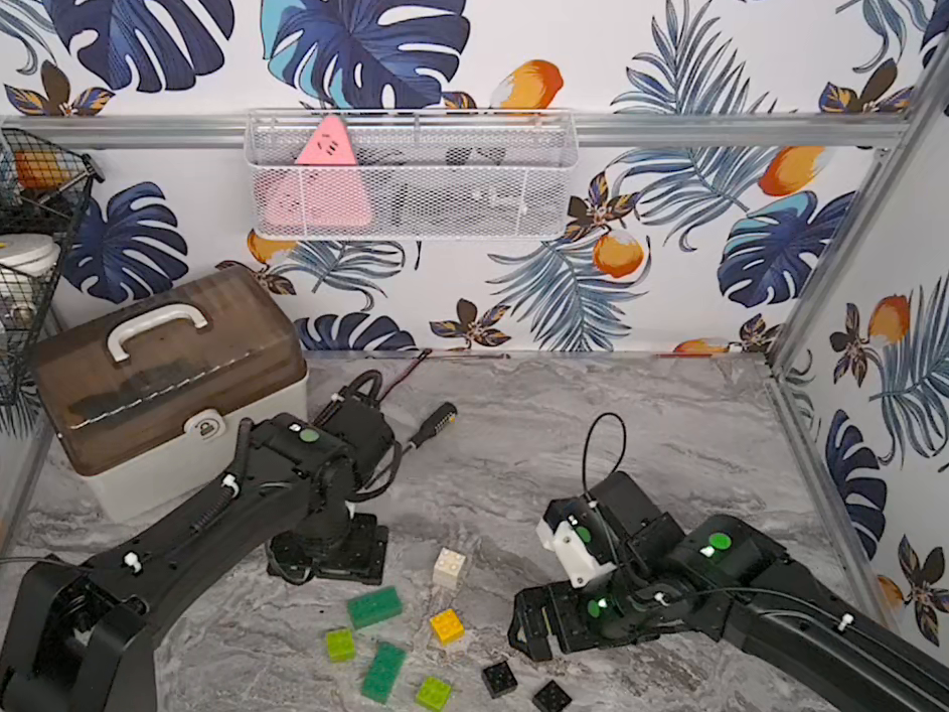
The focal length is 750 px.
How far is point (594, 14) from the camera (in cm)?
85.8
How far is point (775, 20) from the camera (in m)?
0.859
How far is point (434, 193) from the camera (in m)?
0.971
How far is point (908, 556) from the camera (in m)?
0.972
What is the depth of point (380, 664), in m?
0.893
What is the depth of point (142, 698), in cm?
49.1
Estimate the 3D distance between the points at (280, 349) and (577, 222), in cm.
46.4
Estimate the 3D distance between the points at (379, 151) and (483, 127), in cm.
13.4
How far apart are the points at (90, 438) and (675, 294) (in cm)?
88.1
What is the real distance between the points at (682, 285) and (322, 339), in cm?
57.5
